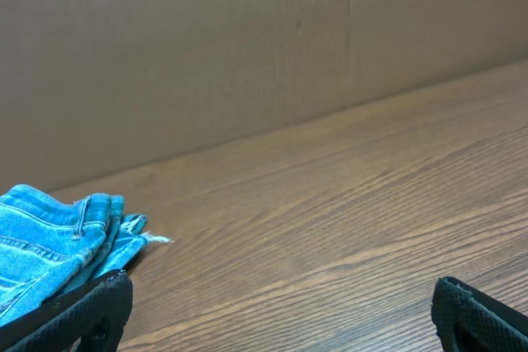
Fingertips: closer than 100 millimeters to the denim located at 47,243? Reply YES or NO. NO
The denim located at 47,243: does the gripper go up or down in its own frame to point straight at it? down
